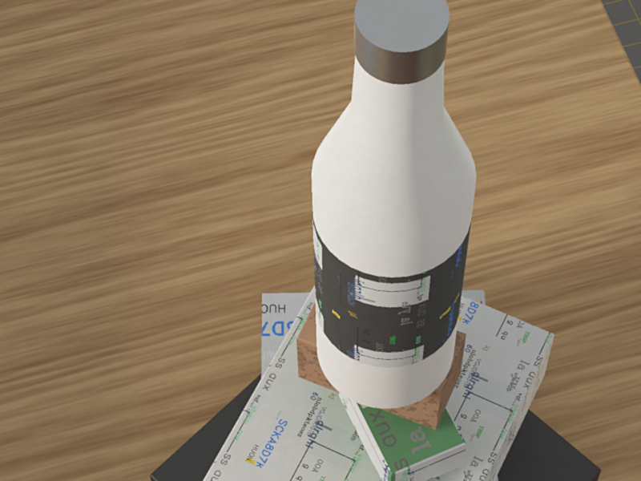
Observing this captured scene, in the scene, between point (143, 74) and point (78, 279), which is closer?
point (78, 279)

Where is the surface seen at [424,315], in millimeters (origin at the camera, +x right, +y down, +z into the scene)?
(40, 29, 625)

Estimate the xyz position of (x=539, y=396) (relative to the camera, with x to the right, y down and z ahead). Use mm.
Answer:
(121, 86, 890)

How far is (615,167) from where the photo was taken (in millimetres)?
966

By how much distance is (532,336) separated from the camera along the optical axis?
78.3 centimetres

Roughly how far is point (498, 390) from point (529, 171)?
0.230 metres

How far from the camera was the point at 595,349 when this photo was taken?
904mm

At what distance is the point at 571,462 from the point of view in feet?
2.725

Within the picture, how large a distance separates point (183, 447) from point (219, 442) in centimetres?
1.9

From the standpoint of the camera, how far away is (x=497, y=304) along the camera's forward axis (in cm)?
91.9

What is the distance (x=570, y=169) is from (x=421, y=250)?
40.5 cm

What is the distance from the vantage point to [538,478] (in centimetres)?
82.6

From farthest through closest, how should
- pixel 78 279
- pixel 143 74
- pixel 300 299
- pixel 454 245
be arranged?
pixel 143 74 → pixel 78 279 → pixel 300 299 → pixel 454 245

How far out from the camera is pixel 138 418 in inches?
34.87

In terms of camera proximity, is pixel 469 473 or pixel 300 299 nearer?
pixel 469 473

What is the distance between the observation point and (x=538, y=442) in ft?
2.744

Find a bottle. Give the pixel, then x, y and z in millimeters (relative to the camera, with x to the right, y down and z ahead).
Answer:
(392, 213), at (25, -9, 564)

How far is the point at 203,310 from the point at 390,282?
1.105 feet
